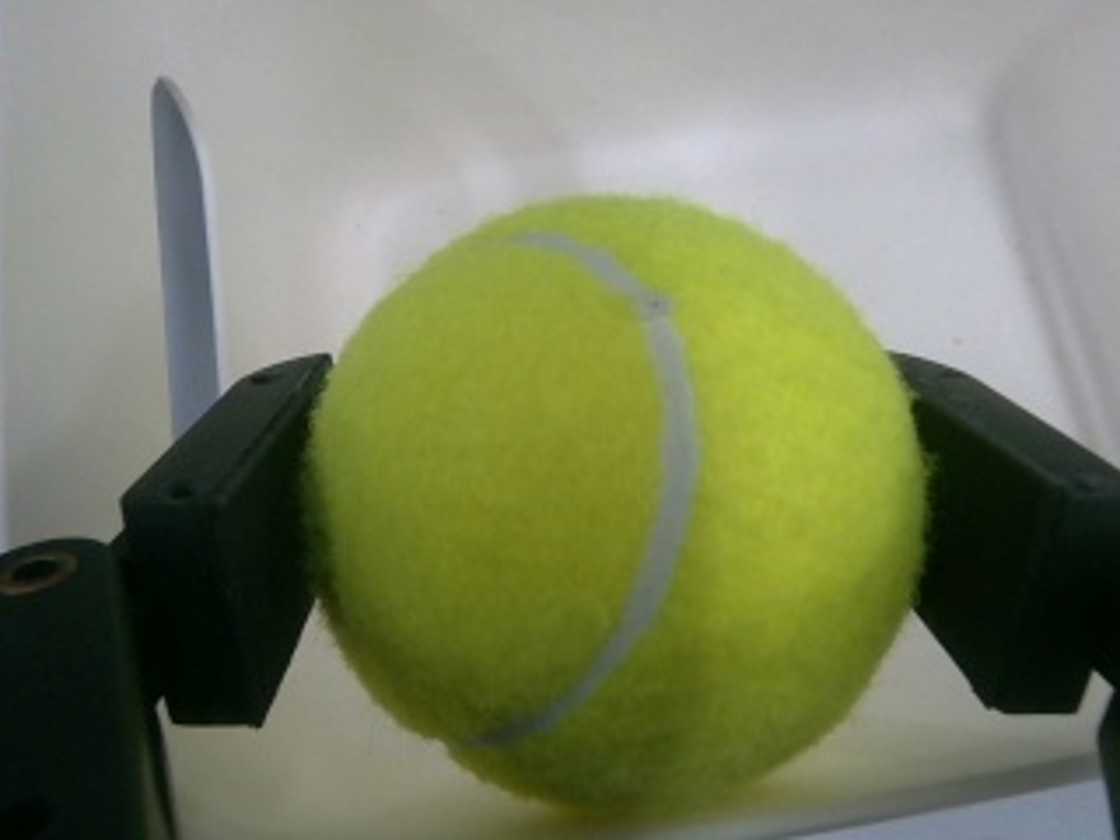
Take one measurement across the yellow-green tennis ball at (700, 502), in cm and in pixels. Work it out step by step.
Physical size ≈ 6.4 cm
Edge pixels: (316, 502), (922, 502)
Size in the image = 922 − 316 = 606 px
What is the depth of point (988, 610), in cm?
7.8
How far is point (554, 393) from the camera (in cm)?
6.9
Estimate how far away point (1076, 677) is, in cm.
7.6
